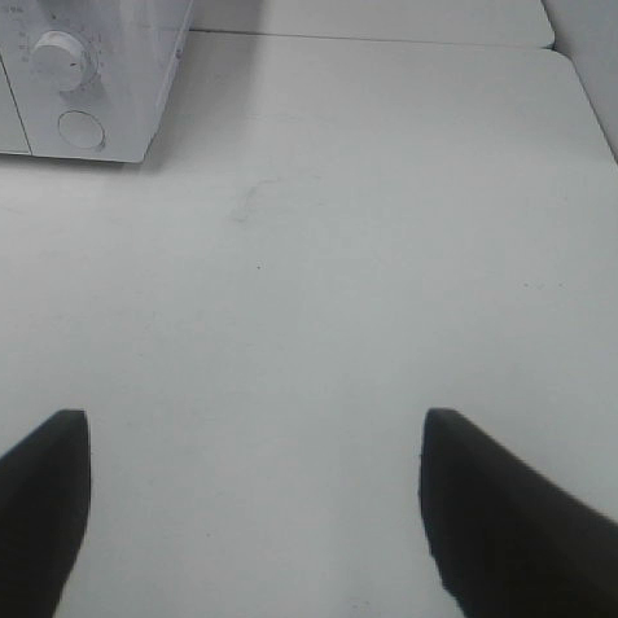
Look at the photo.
Query: Counting pixel columns from the left edge, does the numbered dial come after the middle column?
A. no
B. yes
Result: A
Query: Suppose a half-photo thumbnail must exclude the numbered dial. Which half, right or left, should it show?
A. right
B. left
Result: A
Query: If the image were flipped top to bottom before planning, on which side, right or left, would the button at x=79, y=128 appear?
A. left
B. right
Result: A
